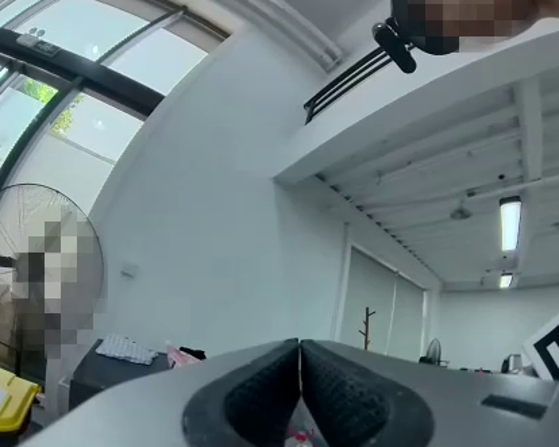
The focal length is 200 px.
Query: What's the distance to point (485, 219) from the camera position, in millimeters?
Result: 2083 millimeters or so.
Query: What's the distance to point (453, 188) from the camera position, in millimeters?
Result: 1898 millimeters or so.
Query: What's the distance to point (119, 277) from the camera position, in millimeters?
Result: 1224 millimeters or so.
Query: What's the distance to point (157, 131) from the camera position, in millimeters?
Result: 1572 millimeters or so.
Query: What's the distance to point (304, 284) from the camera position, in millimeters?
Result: 2139 millimeters or so.
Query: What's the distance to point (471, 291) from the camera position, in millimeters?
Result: 3957 millimeters or so.
